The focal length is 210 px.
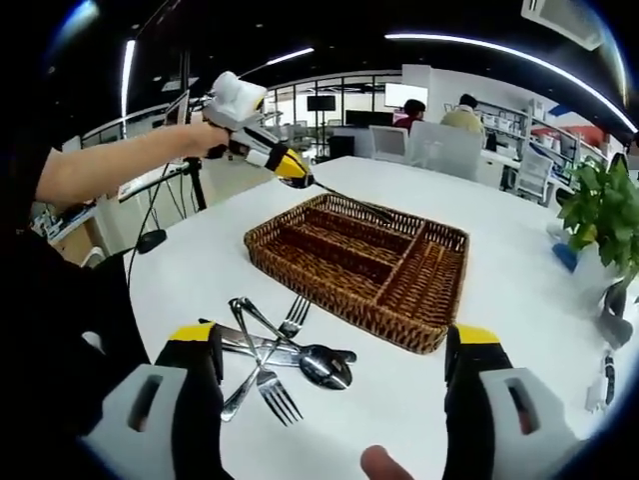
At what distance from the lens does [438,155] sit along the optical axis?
102.5 cm

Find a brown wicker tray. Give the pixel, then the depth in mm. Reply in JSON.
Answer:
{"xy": [301, 280], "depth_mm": 289}

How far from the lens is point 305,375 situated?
19.7 cm

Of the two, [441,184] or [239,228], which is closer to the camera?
[239,228]

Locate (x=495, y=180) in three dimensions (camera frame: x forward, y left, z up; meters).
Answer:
(2.089, -2.165, 0.690)

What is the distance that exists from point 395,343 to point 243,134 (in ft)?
1.157

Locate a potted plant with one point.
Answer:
[602, 211]

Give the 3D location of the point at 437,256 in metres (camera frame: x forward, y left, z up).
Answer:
(0.365, -0.203, -0.045)

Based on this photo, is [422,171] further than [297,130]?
No

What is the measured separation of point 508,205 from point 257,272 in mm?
903

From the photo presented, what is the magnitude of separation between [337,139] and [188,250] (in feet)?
13.672

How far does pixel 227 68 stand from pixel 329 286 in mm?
5640

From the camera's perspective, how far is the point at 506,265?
34.1cm

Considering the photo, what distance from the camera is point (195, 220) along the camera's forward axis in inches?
20.54

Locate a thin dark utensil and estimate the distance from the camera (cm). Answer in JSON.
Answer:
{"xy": [352, 202], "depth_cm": 47.7}

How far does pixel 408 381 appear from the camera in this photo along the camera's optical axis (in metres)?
0.186

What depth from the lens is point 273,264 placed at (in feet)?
1.049

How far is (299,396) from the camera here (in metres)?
0.174

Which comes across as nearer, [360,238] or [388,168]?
[360,238]

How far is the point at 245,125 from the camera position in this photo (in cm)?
26.1
